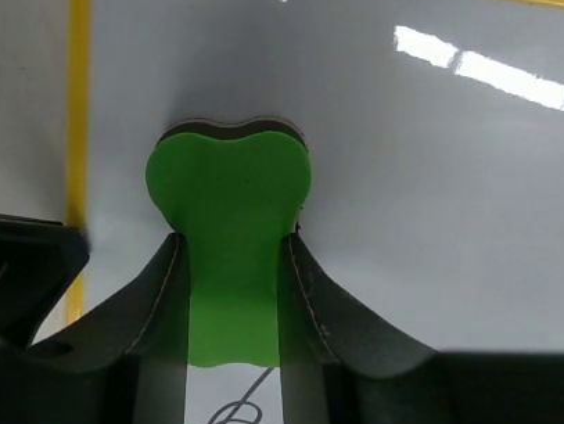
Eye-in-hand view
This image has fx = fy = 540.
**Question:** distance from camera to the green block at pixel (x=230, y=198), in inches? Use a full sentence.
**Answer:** From where the picture was taken, the green block at pixel (x=230, y=198) is about 5.2 in away.

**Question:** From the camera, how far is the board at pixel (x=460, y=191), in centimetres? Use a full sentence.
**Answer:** The board at pixel (x=460, y=191) has a depth from the camera of 14.8 cm.

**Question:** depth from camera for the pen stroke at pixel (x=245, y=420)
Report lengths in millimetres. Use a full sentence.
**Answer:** From where the picture was taken, the pen stroke at pixel (x=245, y=420) is about 190 mm away.

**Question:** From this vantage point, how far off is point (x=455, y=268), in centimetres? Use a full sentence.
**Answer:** The estimated depth of point (x=455, y=268) from the camera is 15.8 cm.

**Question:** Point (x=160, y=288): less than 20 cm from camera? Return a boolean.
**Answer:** True

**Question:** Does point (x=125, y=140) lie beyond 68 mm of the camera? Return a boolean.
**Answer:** True

